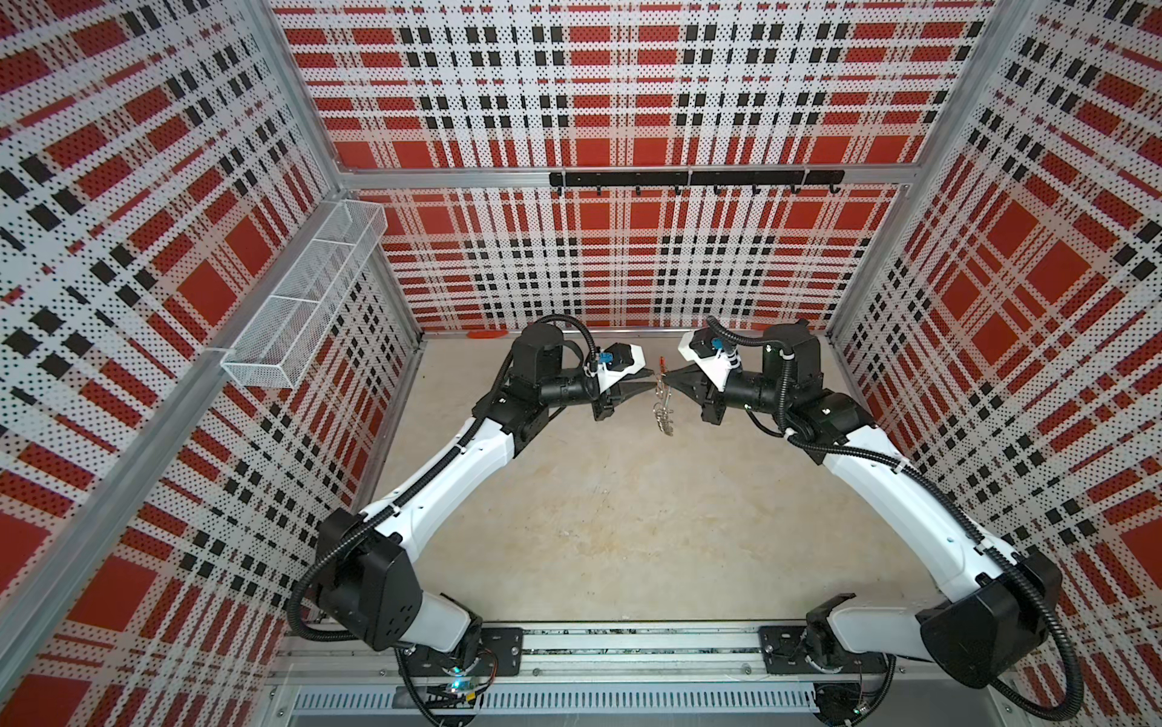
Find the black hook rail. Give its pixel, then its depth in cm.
(678, 180), 91.1 cm
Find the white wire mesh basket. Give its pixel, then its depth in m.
(282, 340), 0.710 m
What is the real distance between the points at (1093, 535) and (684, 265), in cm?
87.4
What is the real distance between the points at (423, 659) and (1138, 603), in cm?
101.1
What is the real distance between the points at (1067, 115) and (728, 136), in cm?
49.7
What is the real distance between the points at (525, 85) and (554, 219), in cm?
27.6
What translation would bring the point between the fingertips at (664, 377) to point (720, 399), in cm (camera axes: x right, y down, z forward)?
7.2, 3.1, -6.9
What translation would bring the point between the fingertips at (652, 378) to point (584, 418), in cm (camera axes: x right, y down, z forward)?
-10.8, 6.4, -1.1
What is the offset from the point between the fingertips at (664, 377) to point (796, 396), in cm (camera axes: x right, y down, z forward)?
14.9, 2.3, -14.4
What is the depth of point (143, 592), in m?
0.548
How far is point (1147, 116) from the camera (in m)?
0.550
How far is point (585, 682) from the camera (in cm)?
72.7
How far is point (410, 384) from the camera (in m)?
1.157
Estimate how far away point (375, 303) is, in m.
1.105
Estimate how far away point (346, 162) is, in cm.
91.3
